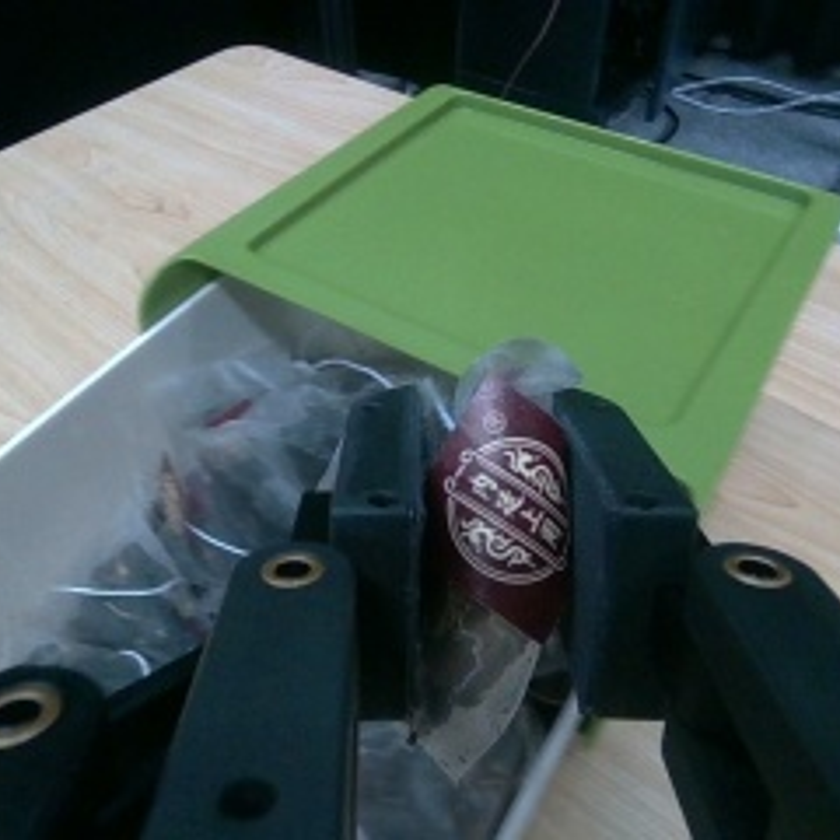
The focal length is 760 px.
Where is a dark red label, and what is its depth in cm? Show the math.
Position in the image: (502, 505)
Edges: (500, 383), (500, 610)
Span in pixels = 610 − 383 = 227 px
True span ≈ 2.8 cm
Depth = focal length × true span / span in pixels = 760 × 2.8 / 227 = 9.4 cm
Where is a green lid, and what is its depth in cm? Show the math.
Position in the image: (495, 222)
Edges: (276, 192), (774, 349)
Span in pixels = √((774 − 276)² + (349 − 192)²) = 522 px
True span ≈ 13.5 cm
Depth = focal length × true span / span in pixels = 760 × 13.5 / 522 = 19.7 cm
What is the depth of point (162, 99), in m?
0.544
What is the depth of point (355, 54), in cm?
150.3
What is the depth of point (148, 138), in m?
0.505
